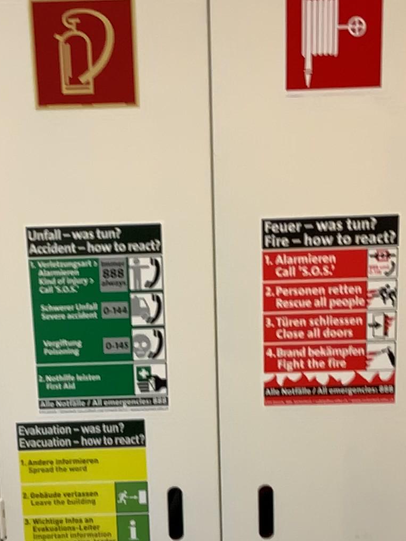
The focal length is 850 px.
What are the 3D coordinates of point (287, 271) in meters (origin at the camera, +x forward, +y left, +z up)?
(1.27, -0.12, 0.00)

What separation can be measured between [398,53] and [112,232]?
1.57ft

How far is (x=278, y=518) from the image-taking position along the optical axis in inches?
51.7

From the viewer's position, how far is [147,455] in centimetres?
130

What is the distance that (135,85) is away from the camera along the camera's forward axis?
1.23 m

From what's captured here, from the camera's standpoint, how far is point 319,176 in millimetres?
1248

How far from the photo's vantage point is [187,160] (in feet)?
4.08

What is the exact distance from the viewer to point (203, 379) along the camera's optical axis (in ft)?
4.21

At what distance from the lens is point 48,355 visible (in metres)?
1.28

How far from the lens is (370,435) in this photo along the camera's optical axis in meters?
1.30

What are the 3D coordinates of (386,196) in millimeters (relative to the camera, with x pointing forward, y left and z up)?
(1252, -267, 107)

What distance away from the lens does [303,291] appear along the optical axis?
1.27 meters

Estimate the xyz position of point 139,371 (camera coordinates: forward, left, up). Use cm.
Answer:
(128, 10, -15)
